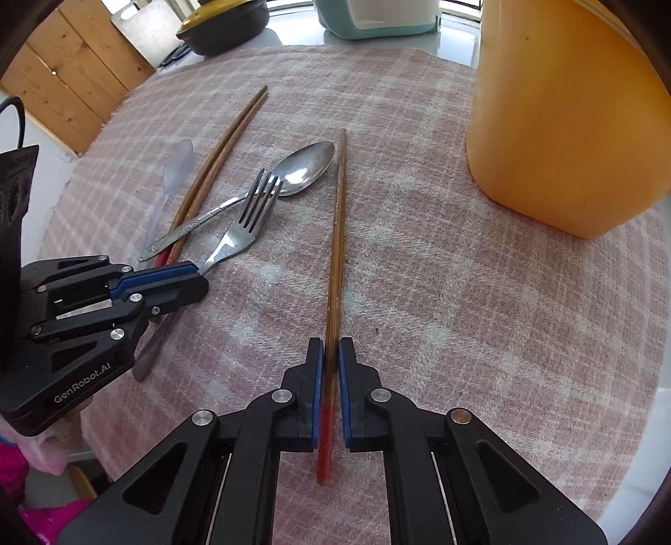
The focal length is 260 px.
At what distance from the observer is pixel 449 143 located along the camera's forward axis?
14.6 centimetres

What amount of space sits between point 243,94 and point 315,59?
8.6 cm

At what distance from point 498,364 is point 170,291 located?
181 mm

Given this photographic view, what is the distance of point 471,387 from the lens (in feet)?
0.355

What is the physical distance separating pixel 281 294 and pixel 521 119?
0.147 m

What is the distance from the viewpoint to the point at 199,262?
15.7 cm

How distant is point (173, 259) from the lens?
6.20 inches

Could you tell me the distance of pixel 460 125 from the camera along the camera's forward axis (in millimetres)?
149

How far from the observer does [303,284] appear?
0.455 feet

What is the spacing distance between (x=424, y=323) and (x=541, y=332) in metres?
0.072

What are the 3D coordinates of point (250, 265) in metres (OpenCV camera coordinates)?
(-0.048, -0.008, 0.148)

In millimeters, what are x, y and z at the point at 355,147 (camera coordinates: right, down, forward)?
(17, -88, 157)

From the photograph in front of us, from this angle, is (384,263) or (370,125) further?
(370,125)

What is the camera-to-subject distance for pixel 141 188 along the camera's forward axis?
197 mm

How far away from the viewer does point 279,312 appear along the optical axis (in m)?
0.137

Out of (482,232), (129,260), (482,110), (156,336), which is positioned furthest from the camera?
(129,260)

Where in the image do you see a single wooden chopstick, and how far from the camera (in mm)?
(337, 234), 139 mm

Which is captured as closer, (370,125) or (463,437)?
(463,437)
